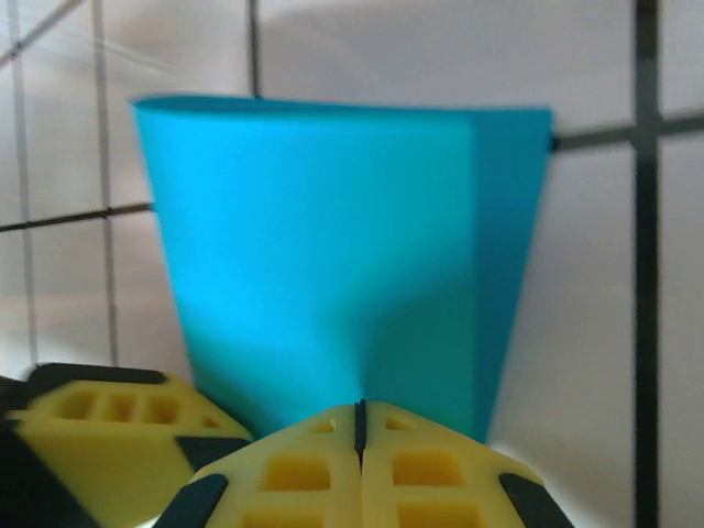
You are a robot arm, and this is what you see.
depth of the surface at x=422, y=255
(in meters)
0.086 meters
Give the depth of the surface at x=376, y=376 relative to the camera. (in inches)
3.7 inches
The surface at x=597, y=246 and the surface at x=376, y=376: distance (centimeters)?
5.1 centimeters
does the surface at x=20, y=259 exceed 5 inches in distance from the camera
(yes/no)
yes
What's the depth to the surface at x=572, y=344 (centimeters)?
8.5 centimeters
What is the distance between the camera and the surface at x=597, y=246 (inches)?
3.2 inches
